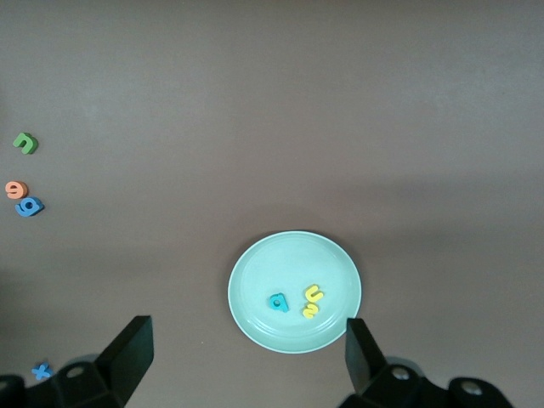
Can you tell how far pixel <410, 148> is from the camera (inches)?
18.3 in.
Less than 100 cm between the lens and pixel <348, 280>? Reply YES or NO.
YES.
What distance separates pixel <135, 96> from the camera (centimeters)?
45.2 cm.
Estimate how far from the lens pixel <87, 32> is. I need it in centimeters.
43.5 cm.
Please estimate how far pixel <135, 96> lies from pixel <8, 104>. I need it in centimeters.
18.0 cm.
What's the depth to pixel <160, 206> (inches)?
19.1 in.
